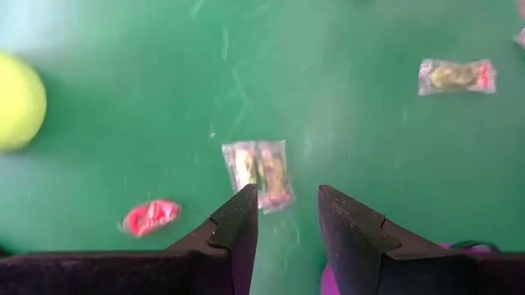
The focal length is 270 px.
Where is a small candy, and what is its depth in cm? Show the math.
Position in the image: (153, 214)
Endpoints: (145, 204), (157, 228)
Size in pixels = sqrt((157 - 145)^2 + (228 - 204)^2) = 27 px
Physical size: about 2.7 cm
Depth = focal length * physical size / size in pixels = 270 * 2.7 / 27 = 27.0 cm
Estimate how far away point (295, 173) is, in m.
0.290
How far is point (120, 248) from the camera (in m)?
0.290
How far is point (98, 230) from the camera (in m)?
0.290
